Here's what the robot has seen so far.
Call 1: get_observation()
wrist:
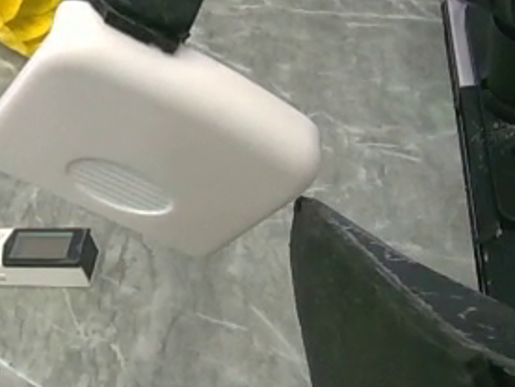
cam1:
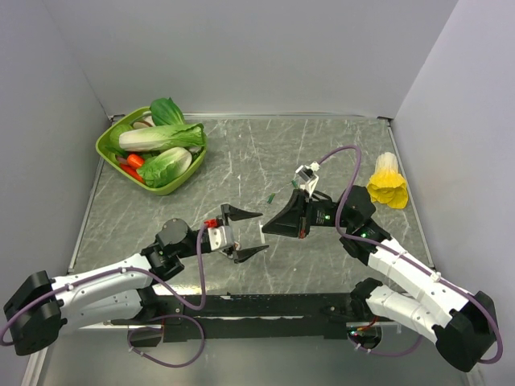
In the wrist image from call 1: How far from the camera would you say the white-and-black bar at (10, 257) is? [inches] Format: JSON {"result_in": 16.9}
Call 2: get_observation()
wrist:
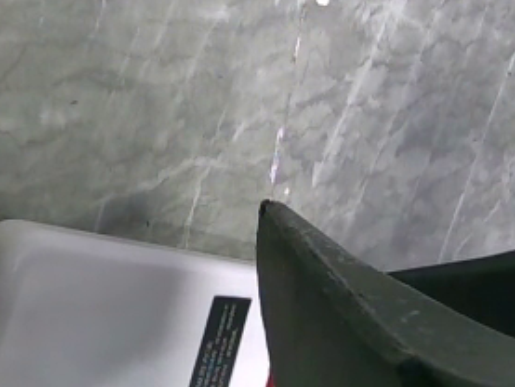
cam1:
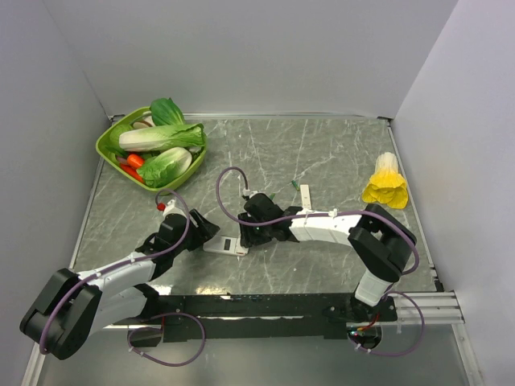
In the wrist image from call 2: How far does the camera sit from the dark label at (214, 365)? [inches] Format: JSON {"result_in": 7.7}
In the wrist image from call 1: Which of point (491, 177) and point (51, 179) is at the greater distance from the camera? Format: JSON {"result": "point (491, 177)"}
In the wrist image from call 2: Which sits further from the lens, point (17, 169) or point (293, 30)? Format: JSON {"result": "point (293, 30)"}
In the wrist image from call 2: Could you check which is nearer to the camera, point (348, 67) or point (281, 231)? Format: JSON {"result": "point (281, 231)"}
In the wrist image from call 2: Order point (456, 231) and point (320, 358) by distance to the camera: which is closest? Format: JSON {"result": "point (320, 358)"}
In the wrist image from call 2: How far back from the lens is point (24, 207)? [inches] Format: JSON {"result_in": 6.3}
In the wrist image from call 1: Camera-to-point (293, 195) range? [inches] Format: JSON {"result_in": 4.7}
